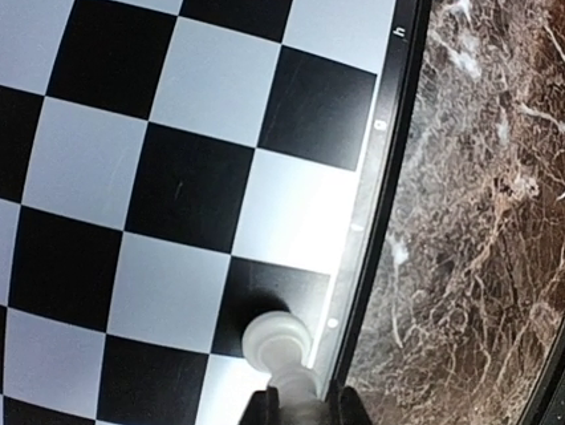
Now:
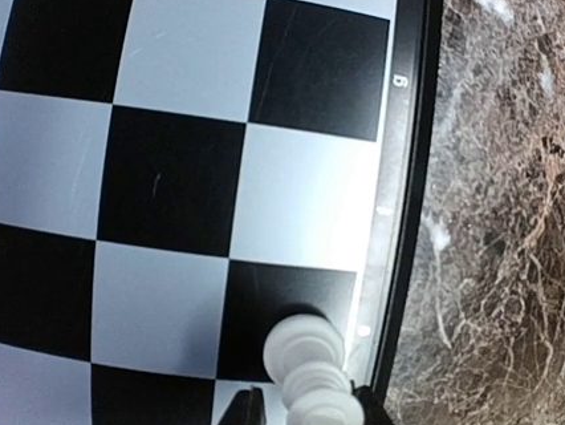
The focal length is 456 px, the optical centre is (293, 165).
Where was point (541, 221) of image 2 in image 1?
[487, 248]
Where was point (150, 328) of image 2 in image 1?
[160, 307]
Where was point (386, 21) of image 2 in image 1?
[374, 76]
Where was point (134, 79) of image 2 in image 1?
[168, 102]
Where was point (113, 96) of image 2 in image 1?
[149, 114]
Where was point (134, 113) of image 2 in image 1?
[165, 130]
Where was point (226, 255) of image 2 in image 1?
[229, 252]
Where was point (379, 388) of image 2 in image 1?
[340, 376]
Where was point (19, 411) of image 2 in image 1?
[34, 373]
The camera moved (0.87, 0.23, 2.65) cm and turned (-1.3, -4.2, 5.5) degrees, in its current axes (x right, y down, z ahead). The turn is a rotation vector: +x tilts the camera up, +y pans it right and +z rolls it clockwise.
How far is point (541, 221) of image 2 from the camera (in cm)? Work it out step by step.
Same point in image 1: (487, 248)
Lens distortion: too large to triangulate
Estimated depth ≈ 13.8 cm
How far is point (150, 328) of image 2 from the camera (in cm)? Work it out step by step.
Same point in image 1: (160, 307)
Lens distortion: too large to triangulate
Estimated depth ≈ 10.0 cm
